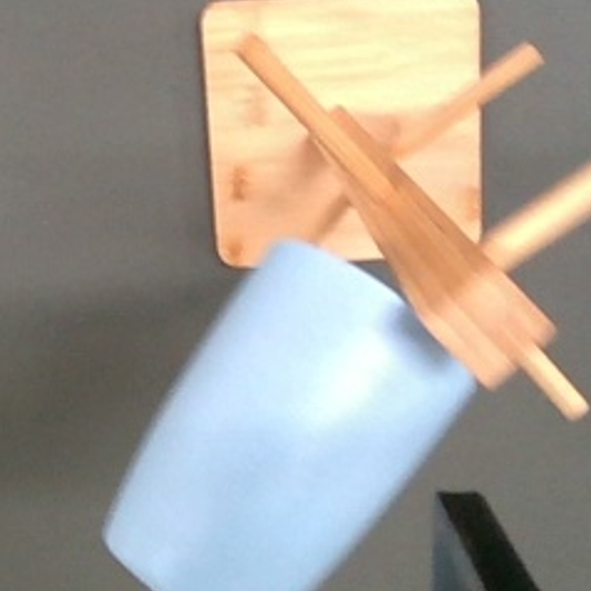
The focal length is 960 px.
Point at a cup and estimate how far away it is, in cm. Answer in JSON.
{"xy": [306, 408], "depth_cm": 26.7}
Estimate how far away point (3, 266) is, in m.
0.605
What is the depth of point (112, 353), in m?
0.616
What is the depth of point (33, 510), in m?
0.639
